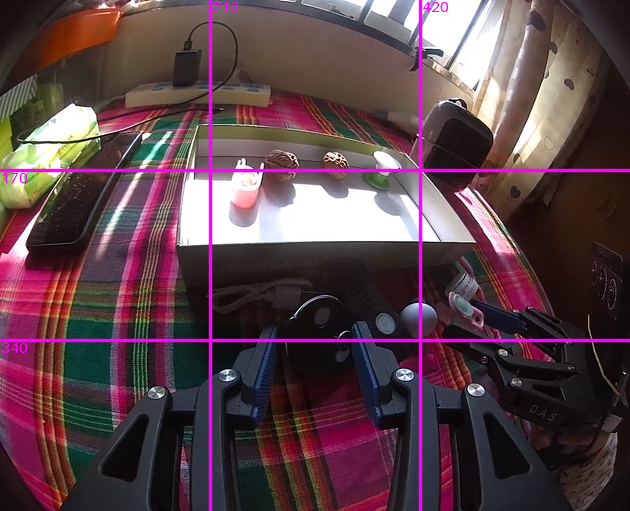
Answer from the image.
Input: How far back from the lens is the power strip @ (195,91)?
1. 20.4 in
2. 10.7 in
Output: 2
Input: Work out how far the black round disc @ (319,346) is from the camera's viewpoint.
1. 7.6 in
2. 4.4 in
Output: 2
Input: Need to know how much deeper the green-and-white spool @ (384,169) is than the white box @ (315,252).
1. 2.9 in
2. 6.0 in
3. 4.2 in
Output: 3
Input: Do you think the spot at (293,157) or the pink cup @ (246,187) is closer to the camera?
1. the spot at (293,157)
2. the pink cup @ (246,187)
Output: 2
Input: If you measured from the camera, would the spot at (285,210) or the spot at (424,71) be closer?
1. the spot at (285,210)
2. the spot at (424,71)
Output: 1
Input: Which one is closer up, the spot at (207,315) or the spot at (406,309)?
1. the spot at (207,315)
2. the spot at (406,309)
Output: 1
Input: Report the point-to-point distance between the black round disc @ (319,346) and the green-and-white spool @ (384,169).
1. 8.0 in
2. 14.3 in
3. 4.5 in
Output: 1
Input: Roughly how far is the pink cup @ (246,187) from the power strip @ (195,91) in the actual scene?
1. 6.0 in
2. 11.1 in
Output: 2
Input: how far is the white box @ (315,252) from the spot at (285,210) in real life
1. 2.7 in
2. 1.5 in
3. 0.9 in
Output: 1
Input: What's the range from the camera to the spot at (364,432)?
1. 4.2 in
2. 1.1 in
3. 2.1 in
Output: 1
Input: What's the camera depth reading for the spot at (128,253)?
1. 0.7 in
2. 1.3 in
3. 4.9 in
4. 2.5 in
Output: 3
